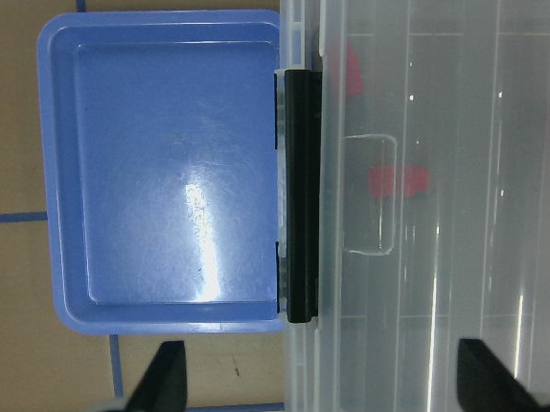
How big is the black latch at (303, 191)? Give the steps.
Actual size ≈ 17.7 cm
Edge pixels: (303, 70), (303, 322)
Size in pixels = 322 - 70 = 252 px
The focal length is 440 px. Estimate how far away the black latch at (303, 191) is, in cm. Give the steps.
Depth = focal length * actual size / size in pixels = 440 * 17.7 / 252 = 30.9 cm
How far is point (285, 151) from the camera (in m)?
0.313
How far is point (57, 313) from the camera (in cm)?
47.0
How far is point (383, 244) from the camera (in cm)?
33.2
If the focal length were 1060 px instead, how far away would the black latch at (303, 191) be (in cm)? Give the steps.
Depth = focal length * actual size / size in pixels = 1060 * 17.7 / 252 = 74.5 cm
